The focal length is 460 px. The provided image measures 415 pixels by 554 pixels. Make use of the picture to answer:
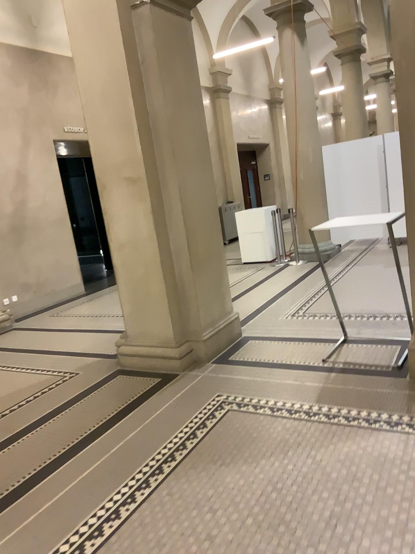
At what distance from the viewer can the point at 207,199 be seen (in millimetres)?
4285

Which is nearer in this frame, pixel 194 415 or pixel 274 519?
pixel 274 519

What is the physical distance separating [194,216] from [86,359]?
6.05 feet

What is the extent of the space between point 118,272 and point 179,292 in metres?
0.57

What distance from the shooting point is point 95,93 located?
3869 mm

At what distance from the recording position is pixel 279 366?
388cm

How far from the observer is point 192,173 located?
4.07 meters

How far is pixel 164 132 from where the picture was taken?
3.89 metres

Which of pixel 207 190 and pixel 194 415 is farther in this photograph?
pixel 207 190

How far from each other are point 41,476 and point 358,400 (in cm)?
209

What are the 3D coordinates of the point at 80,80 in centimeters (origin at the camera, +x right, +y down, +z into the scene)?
(-109, -165, 399)

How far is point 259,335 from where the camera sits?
4676 mm

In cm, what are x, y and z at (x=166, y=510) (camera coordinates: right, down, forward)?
(-20, 118, 229)

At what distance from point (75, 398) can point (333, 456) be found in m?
2.18

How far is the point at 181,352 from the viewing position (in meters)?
4.12

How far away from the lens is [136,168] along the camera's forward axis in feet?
12.7

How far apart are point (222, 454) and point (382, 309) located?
9.45 feet

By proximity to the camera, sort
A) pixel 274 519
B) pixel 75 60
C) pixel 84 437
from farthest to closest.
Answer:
pixel 75 60, pixel 84 437, pixel 274 519

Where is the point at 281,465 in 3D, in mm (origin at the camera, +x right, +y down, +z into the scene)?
(406, 1058, 2520)

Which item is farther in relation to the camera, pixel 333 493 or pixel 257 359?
pixel 257 359

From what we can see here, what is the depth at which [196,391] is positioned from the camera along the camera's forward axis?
3598mm

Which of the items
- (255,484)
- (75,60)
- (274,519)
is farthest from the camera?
(75,60)

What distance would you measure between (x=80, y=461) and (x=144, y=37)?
3.17 m
